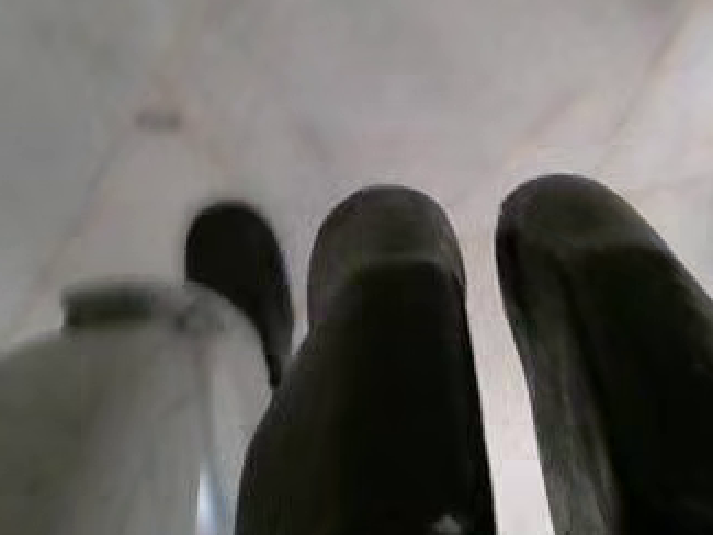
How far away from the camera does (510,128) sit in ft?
2.064

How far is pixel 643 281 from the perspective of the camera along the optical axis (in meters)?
0.071

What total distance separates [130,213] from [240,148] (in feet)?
0.303

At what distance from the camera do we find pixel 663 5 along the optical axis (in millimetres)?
618

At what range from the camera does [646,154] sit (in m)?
0.633

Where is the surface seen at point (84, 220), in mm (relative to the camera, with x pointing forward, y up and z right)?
(639, 35, -196)

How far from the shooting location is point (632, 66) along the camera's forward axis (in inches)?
24.56

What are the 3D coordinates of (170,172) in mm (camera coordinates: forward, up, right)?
(633, 69, -134)

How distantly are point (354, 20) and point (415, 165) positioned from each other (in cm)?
11.2

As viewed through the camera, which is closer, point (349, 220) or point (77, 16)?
point (349, 220)

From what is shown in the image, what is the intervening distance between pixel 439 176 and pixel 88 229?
25.5 centimetres

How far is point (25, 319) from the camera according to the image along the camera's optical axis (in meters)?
0.650

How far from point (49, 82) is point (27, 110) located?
2.6 cm

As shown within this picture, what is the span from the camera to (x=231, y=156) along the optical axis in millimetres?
631

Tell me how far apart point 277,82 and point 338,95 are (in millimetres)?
45

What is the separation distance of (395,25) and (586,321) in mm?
577

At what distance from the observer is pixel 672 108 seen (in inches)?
24.75

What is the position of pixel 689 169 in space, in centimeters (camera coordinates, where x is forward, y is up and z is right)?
(63.5, 7.1, 24.1)

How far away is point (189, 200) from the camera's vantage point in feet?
2.085
